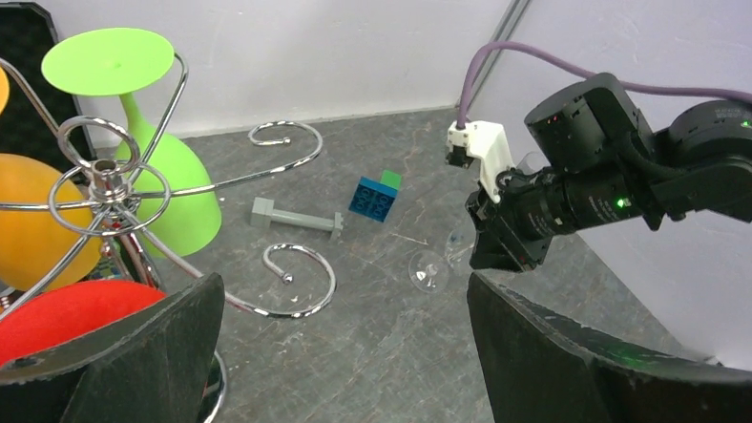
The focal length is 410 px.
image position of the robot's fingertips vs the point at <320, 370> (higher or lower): higher
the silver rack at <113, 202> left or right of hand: left
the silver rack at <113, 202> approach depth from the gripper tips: 0.063 m
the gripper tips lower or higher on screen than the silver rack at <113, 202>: lower
